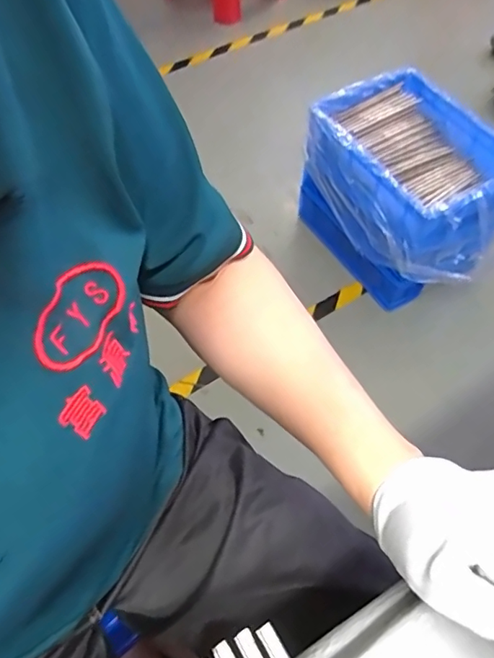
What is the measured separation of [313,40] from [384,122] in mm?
913

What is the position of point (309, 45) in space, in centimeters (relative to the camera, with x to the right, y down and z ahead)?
(22.2, -98.8, 191.2)

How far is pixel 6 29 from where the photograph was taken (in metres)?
0.180

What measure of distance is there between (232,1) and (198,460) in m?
1.744

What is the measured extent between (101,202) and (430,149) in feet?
3.599

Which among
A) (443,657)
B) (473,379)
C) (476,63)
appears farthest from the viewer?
(476,63)

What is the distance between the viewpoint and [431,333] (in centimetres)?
154.5

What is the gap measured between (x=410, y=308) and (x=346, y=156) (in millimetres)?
602

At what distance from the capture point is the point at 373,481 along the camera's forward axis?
0.956ft

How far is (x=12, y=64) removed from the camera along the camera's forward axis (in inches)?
7.20

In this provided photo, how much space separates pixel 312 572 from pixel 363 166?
90.5 centimetres

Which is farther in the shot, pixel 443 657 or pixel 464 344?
pixel 464 344

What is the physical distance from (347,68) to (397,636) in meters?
2.018

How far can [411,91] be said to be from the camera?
121.1 centimetres

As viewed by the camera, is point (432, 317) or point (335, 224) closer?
point (335, 224)

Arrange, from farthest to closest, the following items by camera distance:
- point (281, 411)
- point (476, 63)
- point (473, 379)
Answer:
point (476, 63) > point (473, 379) > point (281, 411)

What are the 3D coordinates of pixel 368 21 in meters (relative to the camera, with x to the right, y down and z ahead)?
(0.426, -1.069, 1.911)

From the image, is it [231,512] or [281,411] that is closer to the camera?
[281,411]

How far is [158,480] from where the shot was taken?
0.412 meters

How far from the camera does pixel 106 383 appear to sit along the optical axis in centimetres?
22.0

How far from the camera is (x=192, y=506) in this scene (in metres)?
0.419

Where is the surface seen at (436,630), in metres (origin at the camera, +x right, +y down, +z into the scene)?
(0.089, 0.141, 0.232)

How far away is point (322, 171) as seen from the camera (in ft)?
3.852
